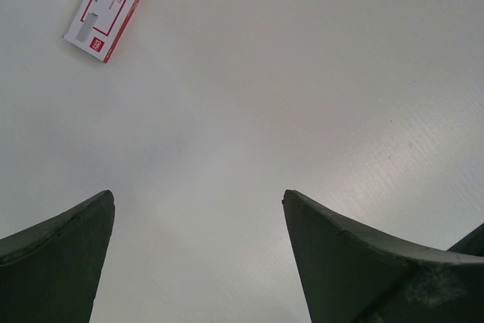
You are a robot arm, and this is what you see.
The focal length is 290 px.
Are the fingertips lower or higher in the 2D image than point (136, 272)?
In the 2D image, the fingertips appear higher than point (136, 272).
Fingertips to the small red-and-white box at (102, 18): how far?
189 mm in a straight line.
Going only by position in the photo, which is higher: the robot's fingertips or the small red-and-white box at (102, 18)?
The small red-and-white box at (102, 18) is higher in the photo.
